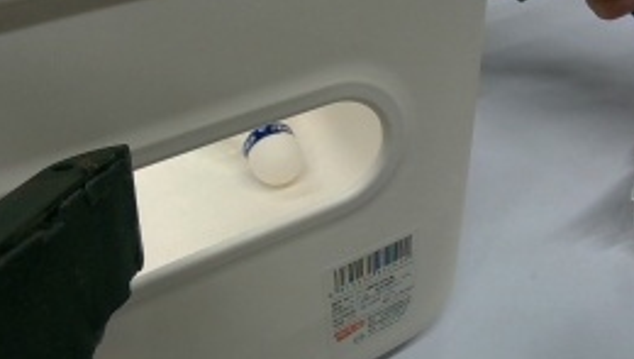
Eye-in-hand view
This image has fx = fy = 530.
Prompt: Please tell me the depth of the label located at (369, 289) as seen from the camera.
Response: About 15.7 centimetres.

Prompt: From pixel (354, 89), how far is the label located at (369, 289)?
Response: About 6.7 centimetres.

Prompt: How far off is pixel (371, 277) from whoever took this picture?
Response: About 15.5 centimetres.

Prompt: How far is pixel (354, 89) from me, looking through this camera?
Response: About 11.6 centimetres.

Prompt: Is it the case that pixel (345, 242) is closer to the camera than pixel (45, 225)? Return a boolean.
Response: False

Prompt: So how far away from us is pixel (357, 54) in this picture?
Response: About 11.2 centimetres.

